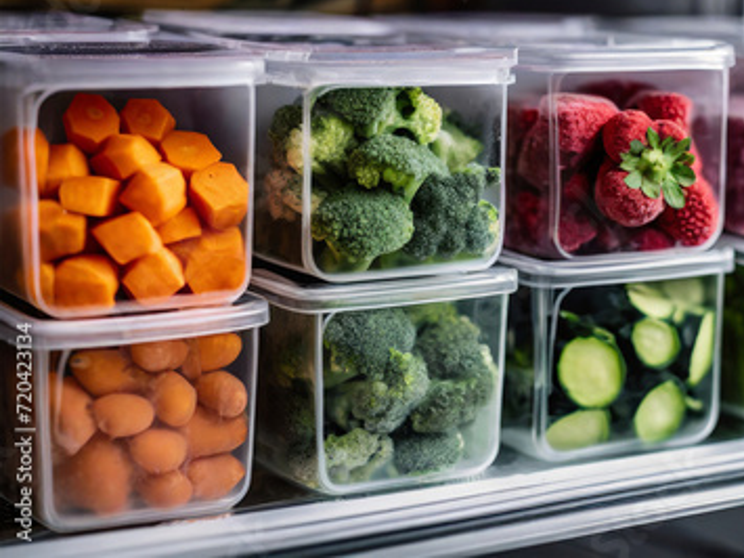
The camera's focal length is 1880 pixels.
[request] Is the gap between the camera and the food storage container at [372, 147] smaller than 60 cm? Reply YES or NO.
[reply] NO
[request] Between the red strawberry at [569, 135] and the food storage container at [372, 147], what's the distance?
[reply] About 106 mm, straight-line.
